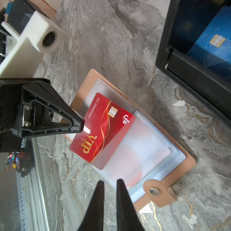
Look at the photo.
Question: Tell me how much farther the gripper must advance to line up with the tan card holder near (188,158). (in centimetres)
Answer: 4.3 centimetres.

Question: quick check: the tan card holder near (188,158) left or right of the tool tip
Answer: Should be right.

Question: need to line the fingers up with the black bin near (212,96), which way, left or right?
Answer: My answer: right.

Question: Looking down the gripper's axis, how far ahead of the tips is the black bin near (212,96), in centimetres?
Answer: Still 4.3 centimetres.

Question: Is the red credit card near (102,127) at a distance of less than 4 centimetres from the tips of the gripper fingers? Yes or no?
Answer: no

